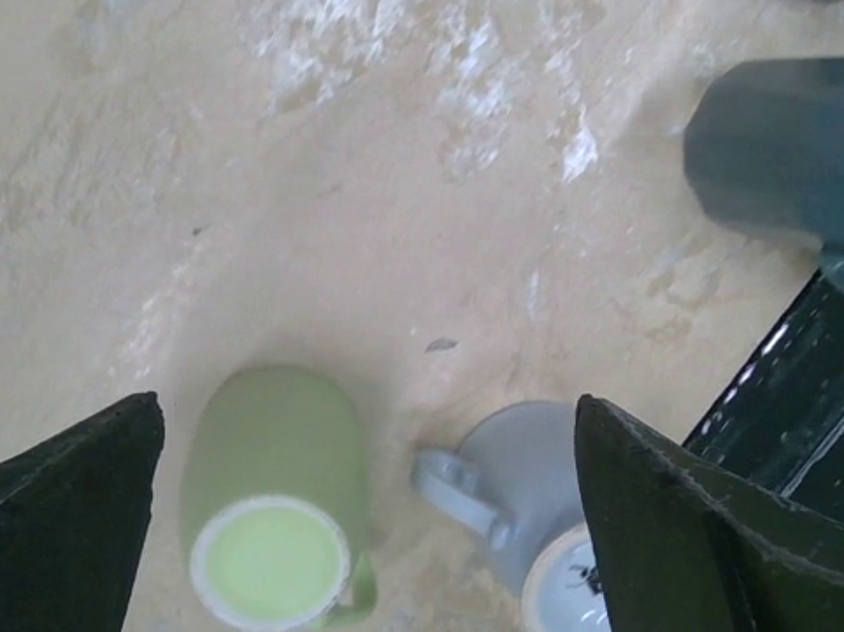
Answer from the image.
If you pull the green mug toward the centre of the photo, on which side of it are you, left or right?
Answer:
right
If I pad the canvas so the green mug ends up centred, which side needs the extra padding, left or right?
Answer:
left
